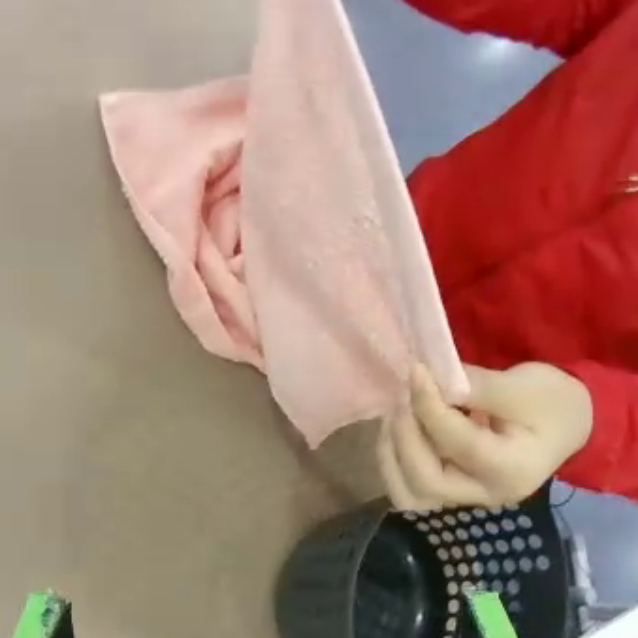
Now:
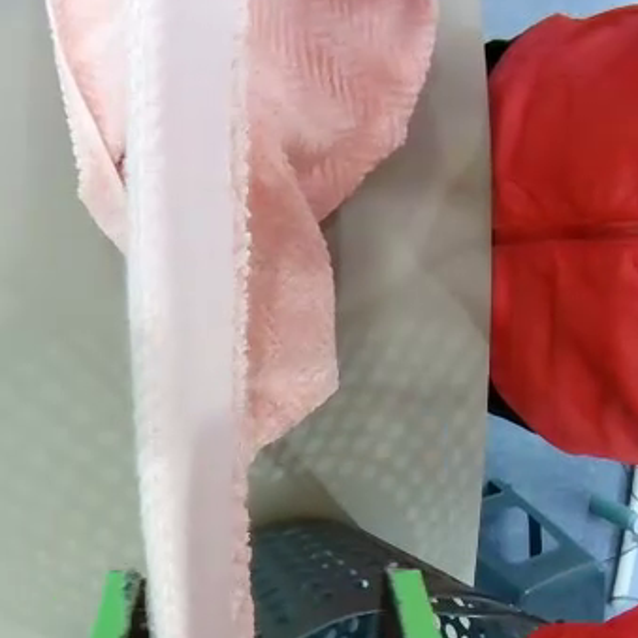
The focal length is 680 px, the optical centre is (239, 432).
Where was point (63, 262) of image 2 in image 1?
[150, 344]
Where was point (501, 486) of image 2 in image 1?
hidden
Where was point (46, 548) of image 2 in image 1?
[161, 561]
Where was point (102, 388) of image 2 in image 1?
[189, 431]
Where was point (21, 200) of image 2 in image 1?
[116, 303]
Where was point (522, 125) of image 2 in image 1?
[424, 227]
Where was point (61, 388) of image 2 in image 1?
[160, 433]
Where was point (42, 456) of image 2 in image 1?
[152, 485]
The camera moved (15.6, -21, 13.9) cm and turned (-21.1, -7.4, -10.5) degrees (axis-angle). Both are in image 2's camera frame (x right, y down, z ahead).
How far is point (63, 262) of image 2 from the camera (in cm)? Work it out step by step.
Match in image 1: (150, 344)
Lens distortion: too large to triangulate
Depth by eye ≈ 45.5 cm
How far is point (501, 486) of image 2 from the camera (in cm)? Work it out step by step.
Match in image 1: hidden, so can't triangulate
Depth by eye ≈ 163.6 cm
